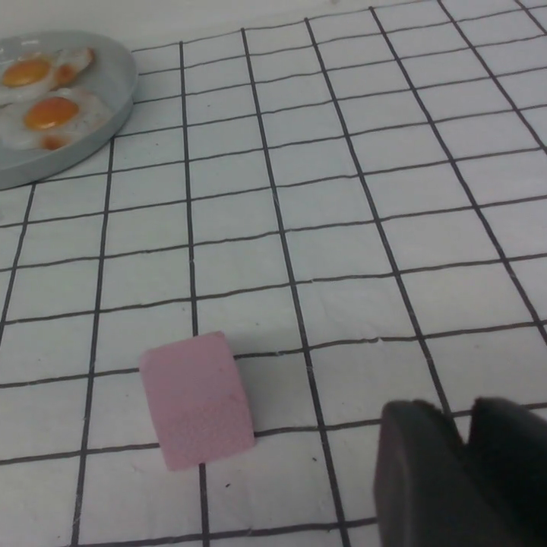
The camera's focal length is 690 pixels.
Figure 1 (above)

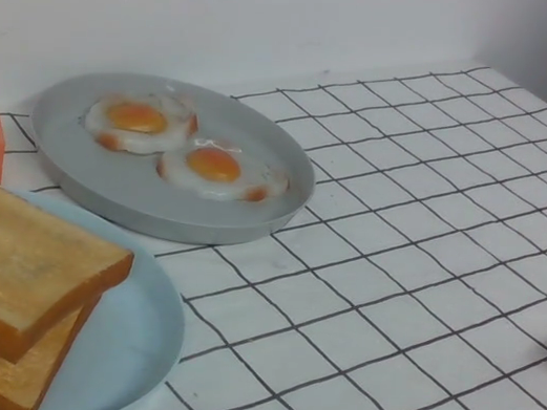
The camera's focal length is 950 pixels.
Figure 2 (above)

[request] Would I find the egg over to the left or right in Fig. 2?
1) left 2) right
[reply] 1
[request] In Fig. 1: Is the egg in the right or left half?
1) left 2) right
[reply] 1
